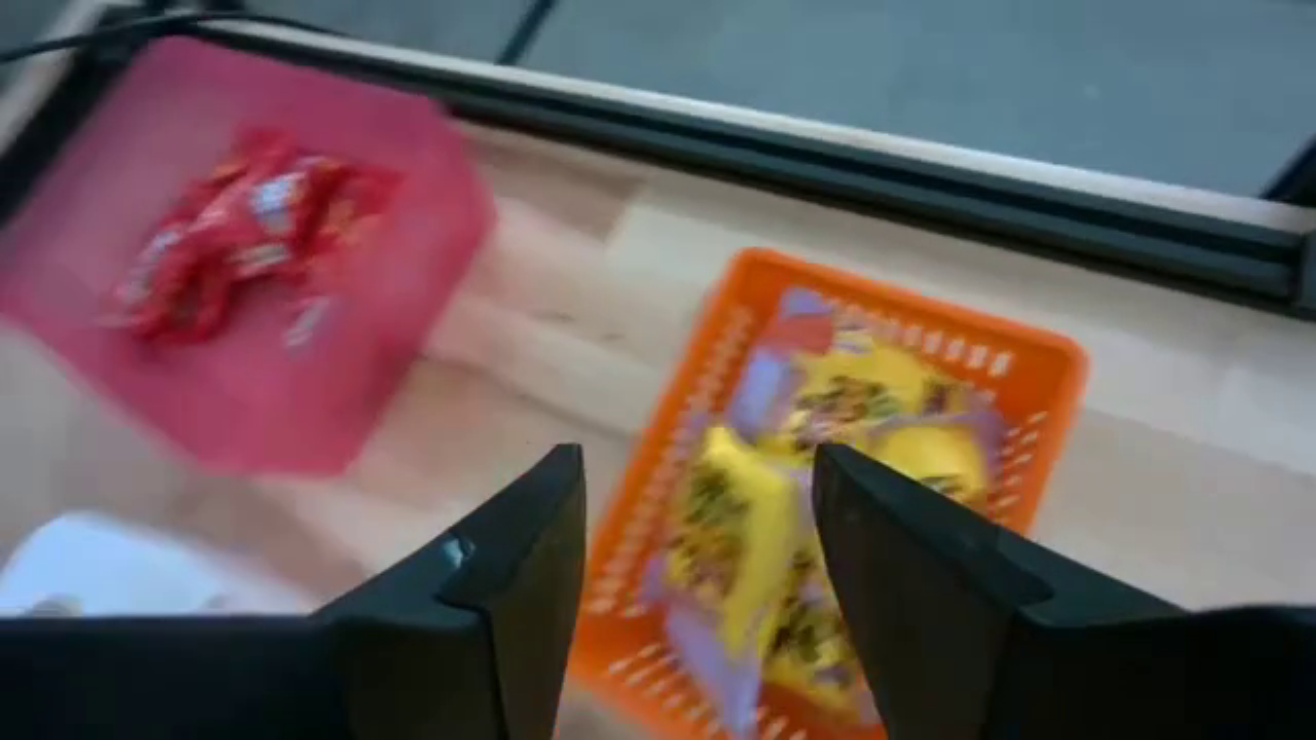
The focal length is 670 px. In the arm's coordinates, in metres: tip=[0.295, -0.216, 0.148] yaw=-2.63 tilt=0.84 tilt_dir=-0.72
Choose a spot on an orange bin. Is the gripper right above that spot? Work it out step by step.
Orange bin: pixel (1020, 362)
Spot straight below the gripper: (799, 551)
Gap right in the picture ≈ 0.068 m
Gap up in the picture ≈ 0.055 m
Picture right, in the arm's axes = (cos(yaw), sin(yaw)) = (cos(-2.63), sin(-2.63)) = (-0.872, -0.490)
Picture up, in the arm's axes = (-sin(yaw), cos(yaw)) = (0.490, -0.872)
Move = gap right · picture right + gap up · picture up = 0.068 · (-0.872, -0.490) + 0.055 · (0.490, -0.872) = (-0.032, -0.081) m
New position = tip + move = (0.295, -0.216) + (-0.032, -0.081) = (0.263, -0.297) m
Length of the move = √((-0.032)² + (-0.081)²) = 0.087 m
Lined up (within 0.02 m)? 0.087 ≥ 0.02, so no
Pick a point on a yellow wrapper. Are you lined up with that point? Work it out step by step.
Yellow wrapper: pixel (737, 502)
Spot straight below the gripper: (799, 551)
Gap right in the picture ≈ -0.018 m
Gap up in the picture ≈ 0.016 m
Picture right, in the arm's axes = (cos(yaw), sin(yaw)) = (cos(-2.63), sin(-2.63)) = (-0.872, -0.490)
Picture up, in the arm's axes = (-sin(yaw), cos(yaw)) = (0.490, -0.872)
Move = gap right · picture right + gap up · picture up = -0.018 · (-0.872, -0.490) + 0.016 · (0.490, -0.872) = (0.024, -0.005) m
New position = tip + move = (0.295, -0.216) + (0.024, -0.005) = (0.319, -0.221) m
Length of the move = √(0.024² + (-0.005)²) = 0.025 m
Lined up (within 0.02 m)? 0.025 ≥ 0.02, so no
